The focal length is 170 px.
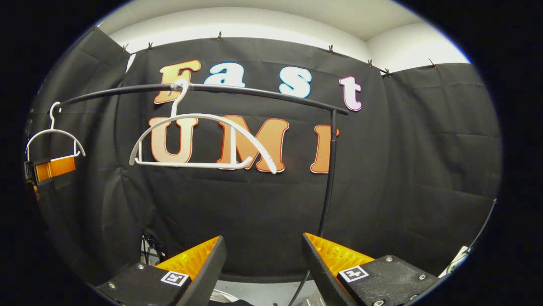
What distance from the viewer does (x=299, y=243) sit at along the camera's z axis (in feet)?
3.213

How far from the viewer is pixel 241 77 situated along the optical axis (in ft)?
2.932

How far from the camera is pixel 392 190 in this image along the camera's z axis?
1.101m

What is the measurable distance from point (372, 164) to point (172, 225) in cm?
154.4

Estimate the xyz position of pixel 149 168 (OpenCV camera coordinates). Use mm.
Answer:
(-777, 102, 815)

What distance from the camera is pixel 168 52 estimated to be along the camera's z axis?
0.803 m

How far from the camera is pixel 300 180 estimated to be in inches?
37.71

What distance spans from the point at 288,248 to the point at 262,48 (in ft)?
5.355

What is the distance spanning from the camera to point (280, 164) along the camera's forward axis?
929 millimetres

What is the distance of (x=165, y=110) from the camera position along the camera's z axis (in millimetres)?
813

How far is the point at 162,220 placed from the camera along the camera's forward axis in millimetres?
845

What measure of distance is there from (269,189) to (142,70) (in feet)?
4.435

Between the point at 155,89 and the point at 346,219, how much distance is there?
134.2cm

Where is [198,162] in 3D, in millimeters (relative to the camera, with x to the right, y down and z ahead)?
(-422, 56, 861)

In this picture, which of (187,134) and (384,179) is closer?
(187,134)

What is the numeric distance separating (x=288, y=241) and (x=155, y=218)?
97.7 cm

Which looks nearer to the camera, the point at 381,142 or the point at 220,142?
the point at 220,142

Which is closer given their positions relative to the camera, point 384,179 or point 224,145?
point 224,145

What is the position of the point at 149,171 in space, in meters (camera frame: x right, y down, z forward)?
(-0.780, 0.121, 0.816)

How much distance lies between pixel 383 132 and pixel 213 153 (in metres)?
1.277

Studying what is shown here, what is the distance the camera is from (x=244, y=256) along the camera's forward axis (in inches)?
36.31
